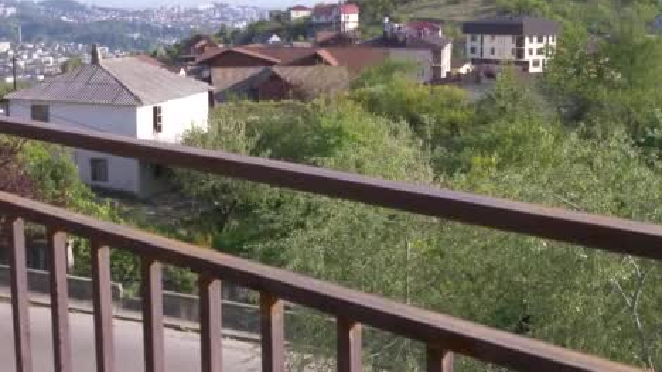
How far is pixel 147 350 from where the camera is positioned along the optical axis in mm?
1300

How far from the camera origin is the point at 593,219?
83 centimetres

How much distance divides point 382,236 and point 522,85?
73.1ft

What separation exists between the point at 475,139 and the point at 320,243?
12506 mm

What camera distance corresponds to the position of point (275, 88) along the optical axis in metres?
35.5

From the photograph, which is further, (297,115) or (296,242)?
(297,115)

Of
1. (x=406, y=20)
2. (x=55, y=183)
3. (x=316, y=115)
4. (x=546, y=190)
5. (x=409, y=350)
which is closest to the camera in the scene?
(x=409, y=350)

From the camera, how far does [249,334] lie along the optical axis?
728cm

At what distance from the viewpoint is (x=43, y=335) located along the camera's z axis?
331 inches

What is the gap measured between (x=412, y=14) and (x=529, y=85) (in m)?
45.0

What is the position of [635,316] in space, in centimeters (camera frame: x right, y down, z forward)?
(195, 83, 592)

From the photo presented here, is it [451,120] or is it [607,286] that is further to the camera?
[451,120]

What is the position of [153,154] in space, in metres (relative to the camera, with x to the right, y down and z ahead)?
(-0.24, -0.04, 1.22)

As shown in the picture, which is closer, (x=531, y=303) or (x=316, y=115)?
(x=531, y=303)

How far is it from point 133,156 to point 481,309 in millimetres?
5945

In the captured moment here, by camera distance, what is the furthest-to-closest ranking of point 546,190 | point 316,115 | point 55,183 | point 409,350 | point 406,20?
1. point 406,20
2. point 316,115
3. point 55,183
4. point 546,190
5. point 409,350

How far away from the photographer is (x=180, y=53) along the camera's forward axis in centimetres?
5818

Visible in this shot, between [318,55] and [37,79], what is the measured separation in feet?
52.3

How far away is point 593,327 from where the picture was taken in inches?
245

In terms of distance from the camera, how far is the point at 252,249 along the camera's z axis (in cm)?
1186

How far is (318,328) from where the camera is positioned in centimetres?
669

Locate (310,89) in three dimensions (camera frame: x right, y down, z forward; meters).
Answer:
(-0.79, -3.70, 34.76)

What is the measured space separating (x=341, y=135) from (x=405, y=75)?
19421 mm
